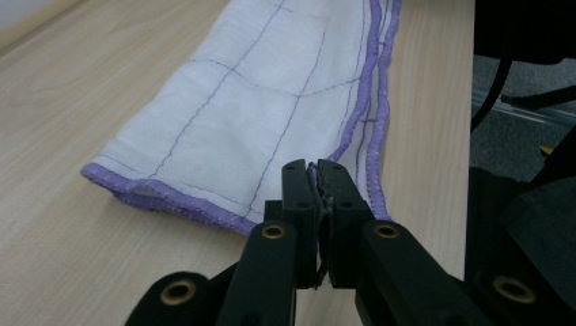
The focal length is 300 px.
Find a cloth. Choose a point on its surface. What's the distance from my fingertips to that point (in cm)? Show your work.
Where the fingertips would meet: at (313, 182), depth ≈ 11.4 cm
Cloth: at (272, 99), depth ≈ 18.1 cm
Ahead = object depth − fingertip depth = 18.1 − 11.4 = 6.7 cm
Right of the fingertips ≈ -1.9 cm
Down from the fingertips ≈ -4.6 cm
Total distance = √(ahead² + right² + down²) = √(6.7² + (-1.9)² + (-4.6)²) = 8.3 cm
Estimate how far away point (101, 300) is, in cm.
11.6
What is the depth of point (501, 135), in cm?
107.6
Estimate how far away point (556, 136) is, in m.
1.093
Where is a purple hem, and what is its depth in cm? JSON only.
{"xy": [169, 200], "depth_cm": 13.0}
